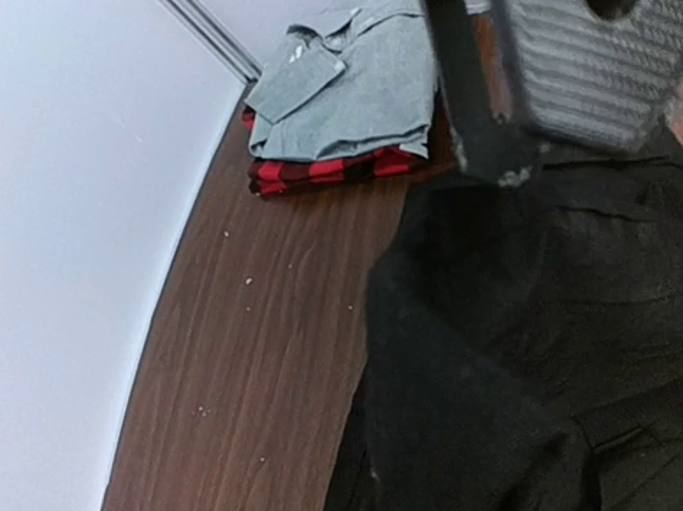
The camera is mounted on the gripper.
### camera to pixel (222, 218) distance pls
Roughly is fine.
about 57 centimeters

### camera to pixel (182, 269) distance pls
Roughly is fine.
about 57 centimeters

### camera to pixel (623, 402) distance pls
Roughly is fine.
about 22 centimeters

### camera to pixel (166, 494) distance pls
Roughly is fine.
about 42 centimeters

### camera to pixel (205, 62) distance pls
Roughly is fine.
about 68 centimeters

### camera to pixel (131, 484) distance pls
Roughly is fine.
about 46 centimeters

